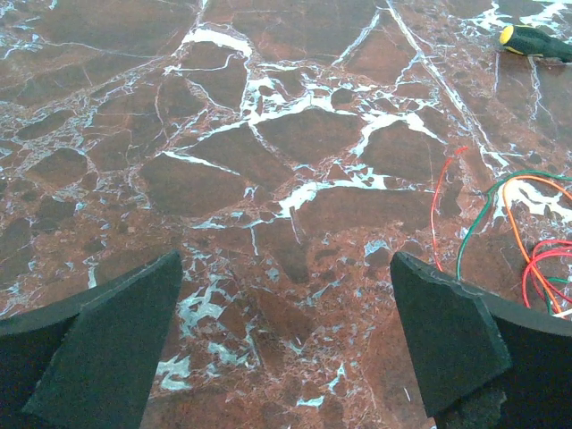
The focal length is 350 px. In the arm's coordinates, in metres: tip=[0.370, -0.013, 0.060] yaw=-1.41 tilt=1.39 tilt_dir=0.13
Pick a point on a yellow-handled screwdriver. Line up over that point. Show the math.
Yellow-handled screwdriver: at (521, 39)
Spot straight below the gripper: (263, 300)
Error right in the image ≈ 0.252 m
Error up in the image ≈ 0.269 m
Image right, in the arm's axes = (cos(yaw), sin(yaw)) = (cos(-1.41), sin(-1.41)) = (0.160, -0.987)
Image up, in the arm's axes = (-sin(yaw), cos(yaw)) = (0.987, 0.160)
Move = error right × image right + error up × image up = 0.252 × (0.160, -0.987) + 0.269 × (0.987, 0.160) = (0.306, -0.206) m
New position = tip + move = (0.370, -0.013) + (0.306, -0.206) = (0.676, -0.219) m
Length of the move = √(0.306² + (-0.206)²) = 0.369 m
Already lined up (within 0.02 m)? 0.369 ≥ 0.02, so no
